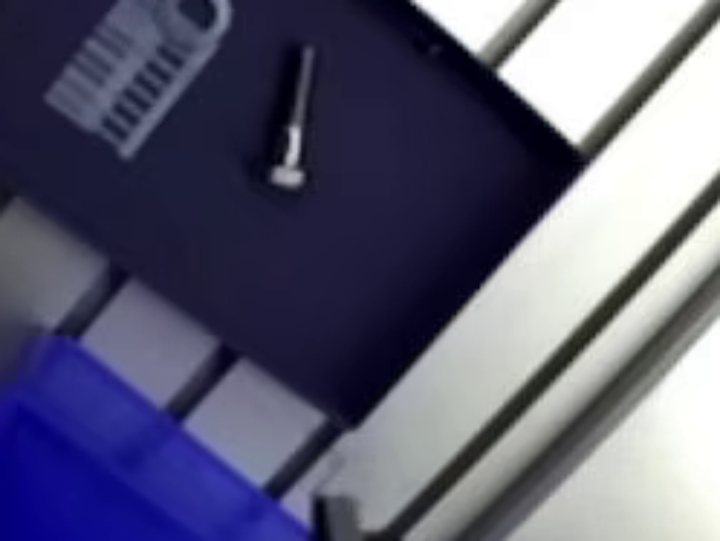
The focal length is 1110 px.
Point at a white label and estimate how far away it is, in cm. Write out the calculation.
Position in the image: (143, 53)
Edge pixels: (103, 21), (187, 87)
Apparent size = sqrt((187 - 103)^2 + (87 - 21)^2) = 107 px
Physical size: about 3.6 cm
Depth = focal length * physical size / apparent size = 1110 * 3.6 / 107 = 37.3 cm
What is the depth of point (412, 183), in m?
0.375
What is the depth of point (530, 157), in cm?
37.1
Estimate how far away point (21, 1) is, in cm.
34.4
